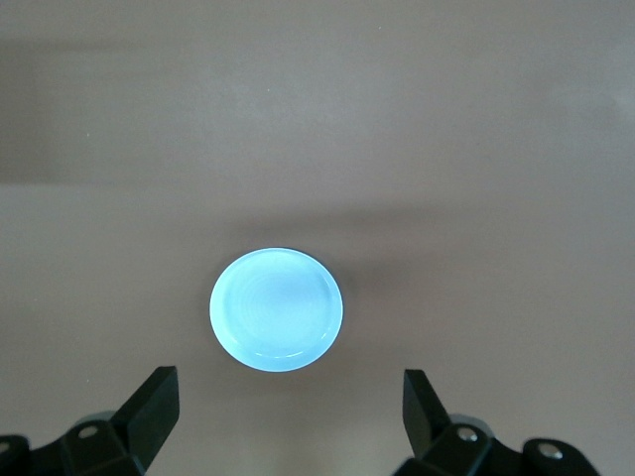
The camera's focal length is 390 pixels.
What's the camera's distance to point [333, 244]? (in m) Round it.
Point [333, 244] appears at a camera distance of 0.54 meters.
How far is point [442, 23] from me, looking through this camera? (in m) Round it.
In camera coordinates, point [442, 23] has a depth of 0.48 meters.
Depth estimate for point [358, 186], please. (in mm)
Point [358, 186] has a depth from the camera of 523 millimeters.
